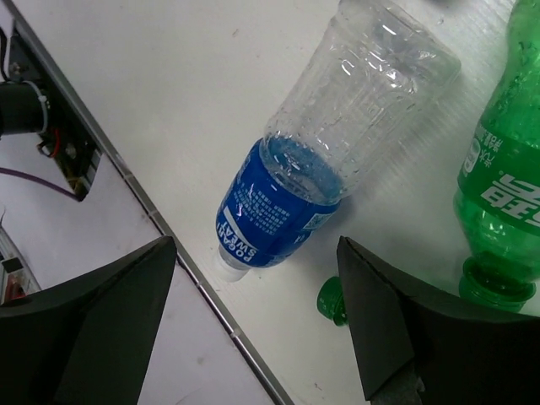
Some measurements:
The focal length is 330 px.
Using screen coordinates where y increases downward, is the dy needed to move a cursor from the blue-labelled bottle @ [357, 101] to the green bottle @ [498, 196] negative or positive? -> Positive.
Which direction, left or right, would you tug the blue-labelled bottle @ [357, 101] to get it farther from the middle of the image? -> Right.
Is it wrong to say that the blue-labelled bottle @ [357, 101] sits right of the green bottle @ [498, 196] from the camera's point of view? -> Yes.
